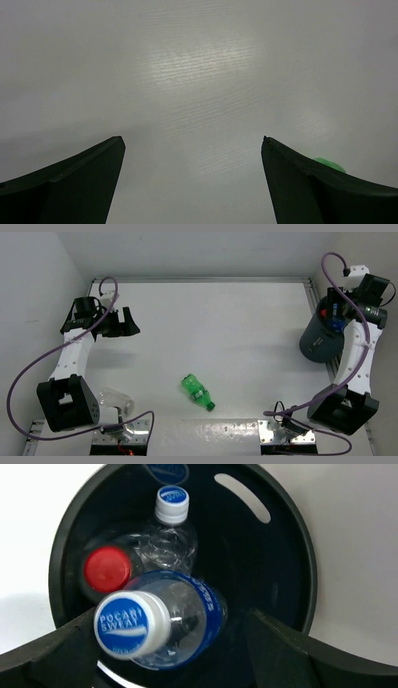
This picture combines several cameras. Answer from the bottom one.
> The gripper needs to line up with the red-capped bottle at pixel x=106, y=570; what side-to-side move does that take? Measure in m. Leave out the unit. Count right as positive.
-0.046
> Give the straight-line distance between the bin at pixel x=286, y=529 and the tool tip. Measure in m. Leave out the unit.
0.129
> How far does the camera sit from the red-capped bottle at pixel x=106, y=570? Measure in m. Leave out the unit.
0.184
